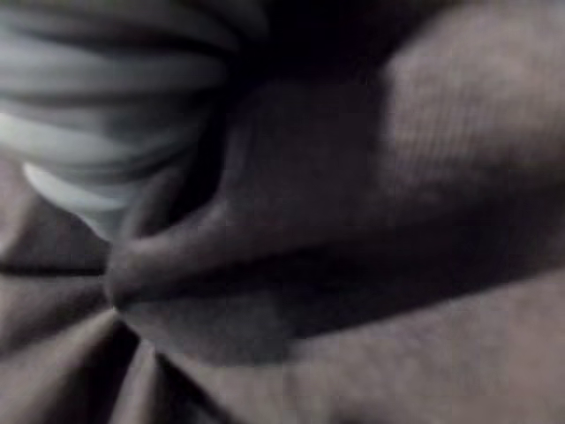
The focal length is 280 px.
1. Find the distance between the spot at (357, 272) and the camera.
3.1 inches
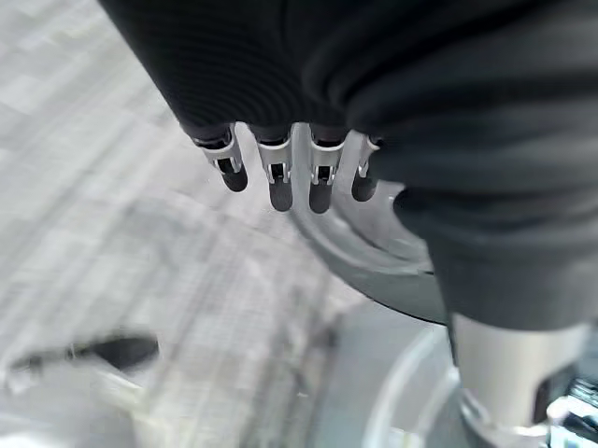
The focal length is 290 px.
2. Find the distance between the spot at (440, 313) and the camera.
12.6 inches
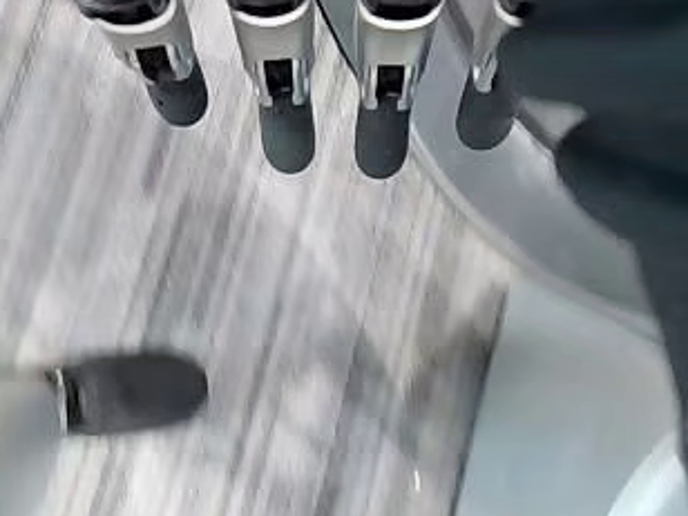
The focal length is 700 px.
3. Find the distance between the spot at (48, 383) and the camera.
19.5 inches
